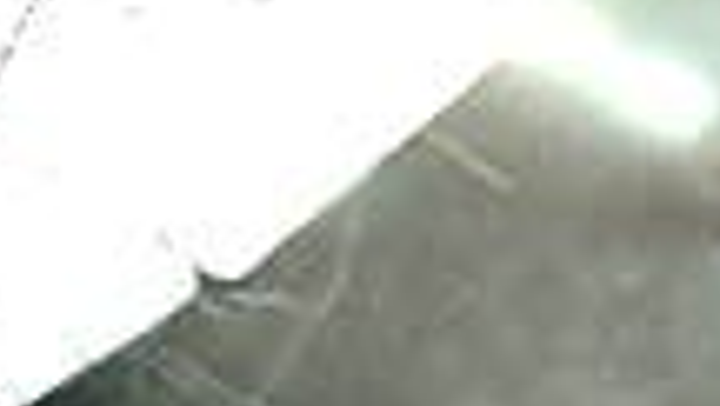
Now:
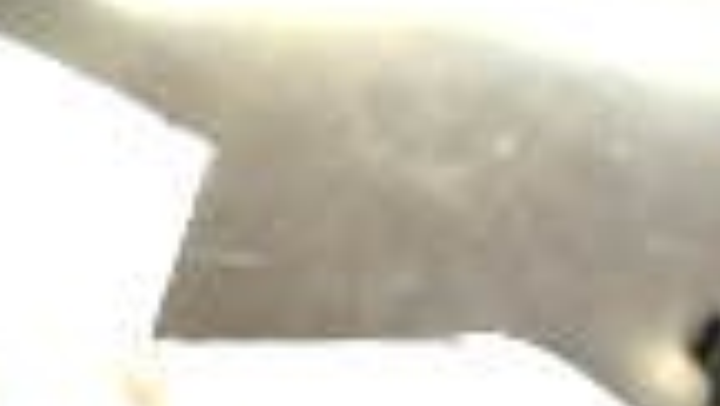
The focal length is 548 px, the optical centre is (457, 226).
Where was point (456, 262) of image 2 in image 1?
[689, 290]
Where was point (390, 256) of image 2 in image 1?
[637, 255]
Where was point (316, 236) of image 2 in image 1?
[580, 201]
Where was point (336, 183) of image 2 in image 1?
[624, 157]
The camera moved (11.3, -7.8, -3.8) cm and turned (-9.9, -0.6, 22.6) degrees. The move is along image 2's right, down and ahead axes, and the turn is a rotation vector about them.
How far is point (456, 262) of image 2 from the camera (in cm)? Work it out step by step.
Same point in image 1: (689, 290)
Lens distortion: too large to triangulate
Depth by eye ≈ 28.9 cm
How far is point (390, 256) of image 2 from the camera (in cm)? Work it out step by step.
Same point in image 1: (637, 255)
Lens distortion: small
Corrected for the turn = (637, 255) rotated by (9.9, 0.6, -22.6) degrees = (625, 88)
Shift in x = 625 - 390 = 235 px
Pixels from centre = 625 - 457 = 168 px
Depth = (focal length * move right - pixels from centre * move ahead) / shift = (548 * 11.3 - 168 * (-3.8)) / 235 = (6192.4 - (-638.4)) / 235 = 6830.8 / 235 = 29.1 cm
